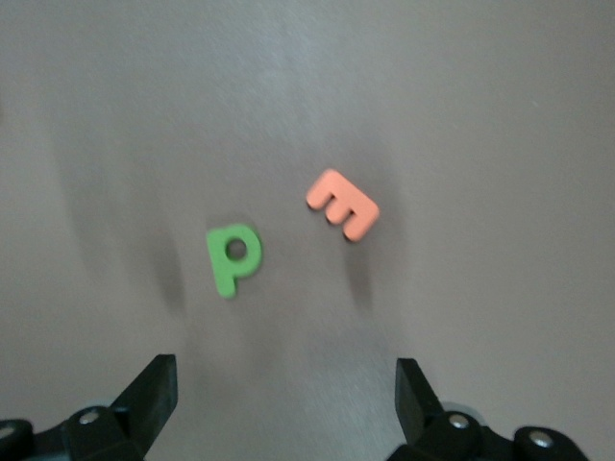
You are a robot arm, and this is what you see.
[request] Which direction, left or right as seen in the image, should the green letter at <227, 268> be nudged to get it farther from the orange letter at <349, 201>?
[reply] left
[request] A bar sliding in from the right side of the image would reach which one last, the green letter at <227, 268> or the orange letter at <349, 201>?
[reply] the green letter
